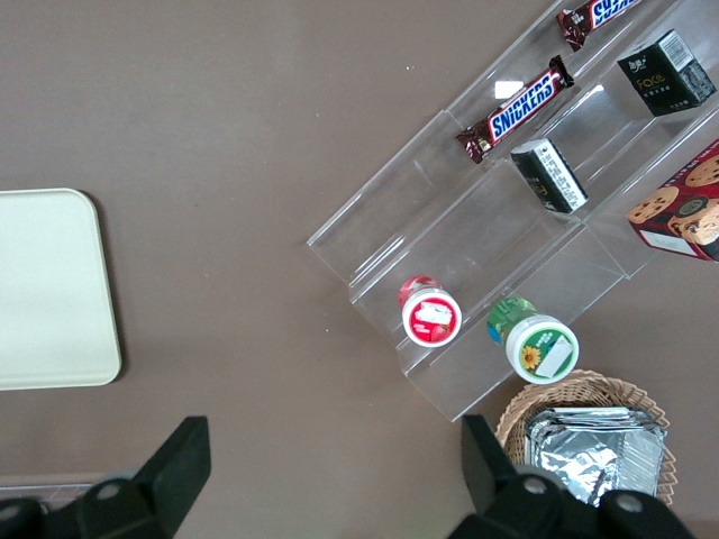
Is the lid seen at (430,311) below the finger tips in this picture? no
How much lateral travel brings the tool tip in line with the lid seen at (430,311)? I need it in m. right by 0.070 m
